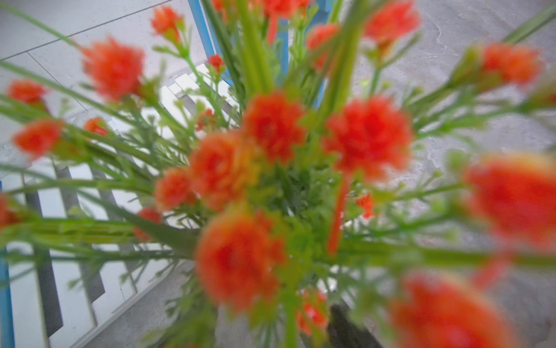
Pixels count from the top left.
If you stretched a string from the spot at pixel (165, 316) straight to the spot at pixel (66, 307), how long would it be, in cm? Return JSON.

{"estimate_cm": 8.5}

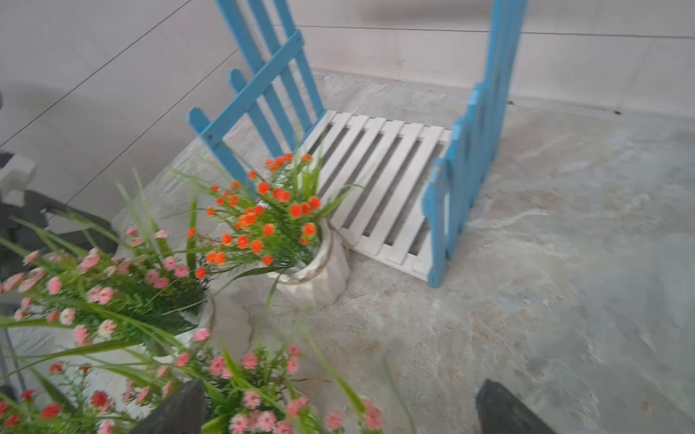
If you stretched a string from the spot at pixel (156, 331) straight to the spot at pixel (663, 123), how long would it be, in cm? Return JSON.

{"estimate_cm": 56.8}

